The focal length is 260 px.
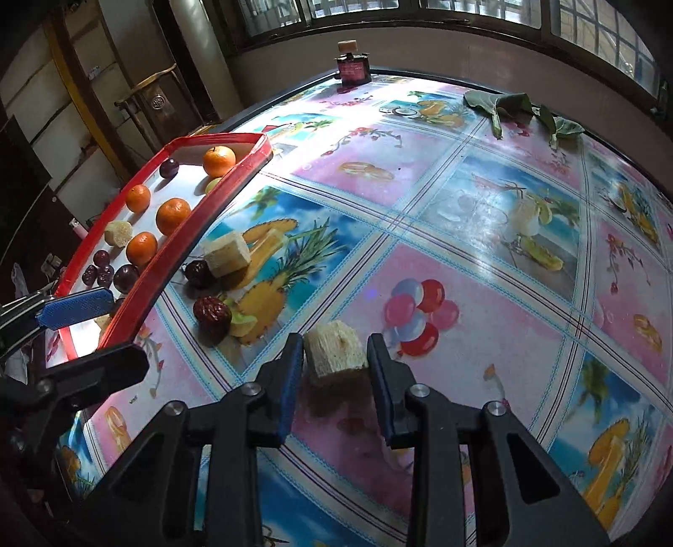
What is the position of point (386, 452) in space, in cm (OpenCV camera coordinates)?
(2.5, 8.2, 10.0)

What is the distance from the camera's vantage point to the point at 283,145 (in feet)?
0.899

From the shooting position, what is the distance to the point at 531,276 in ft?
0.424

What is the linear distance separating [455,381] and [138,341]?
226 millimetres

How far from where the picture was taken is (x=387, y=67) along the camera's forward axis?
419 mm

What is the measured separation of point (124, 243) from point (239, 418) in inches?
11.22

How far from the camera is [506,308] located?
0.124 meters

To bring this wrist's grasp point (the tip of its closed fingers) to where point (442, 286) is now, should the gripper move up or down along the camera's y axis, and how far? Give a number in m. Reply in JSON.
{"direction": "up", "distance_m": 0.031}

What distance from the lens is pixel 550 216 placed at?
150mm

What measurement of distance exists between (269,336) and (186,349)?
6.5cm

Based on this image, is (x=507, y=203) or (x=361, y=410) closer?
(x=361, y=410)

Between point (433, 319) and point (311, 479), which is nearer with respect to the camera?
point (311, 479)

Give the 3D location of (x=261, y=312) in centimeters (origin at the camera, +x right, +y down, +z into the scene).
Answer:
(-4.4, 2.2, 15.6)

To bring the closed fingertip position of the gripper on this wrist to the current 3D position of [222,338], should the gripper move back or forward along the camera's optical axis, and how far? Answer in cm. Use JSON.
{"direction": "forward", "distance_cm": 2.2}

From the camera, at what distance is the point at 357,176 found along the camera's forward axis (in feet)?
0.689

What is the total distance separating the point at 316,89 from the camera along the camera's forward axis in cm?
40.0

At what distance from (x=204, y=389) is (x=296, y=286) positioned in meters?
0.089

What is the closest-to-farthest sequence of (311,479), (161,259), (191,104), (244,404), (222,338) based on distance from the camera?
(244,404)
(311,479)
(222,338)
(161,259)
(191,104)

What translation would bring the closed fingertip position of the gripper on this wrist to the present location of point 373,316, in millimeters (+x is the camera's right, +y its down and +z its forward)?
(21, -15, 10)

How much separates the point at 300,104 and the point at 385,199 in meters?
0.296

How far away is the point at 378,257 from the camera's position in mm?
160

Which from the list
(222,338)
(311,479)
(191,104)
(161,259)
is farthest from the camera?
(191,104)

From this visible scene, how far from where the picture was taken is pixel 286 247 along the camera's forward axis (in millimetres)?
180

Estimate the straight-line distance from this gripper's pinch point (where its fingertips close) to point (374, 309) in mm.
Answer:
31

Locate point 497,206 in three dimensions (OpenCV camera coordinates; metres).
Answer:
(0.125, -0.054, 0.164)

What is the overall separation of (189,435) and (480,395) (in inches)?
4.96

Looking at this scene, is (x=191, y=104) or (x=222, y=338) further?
(x=191, y=104)
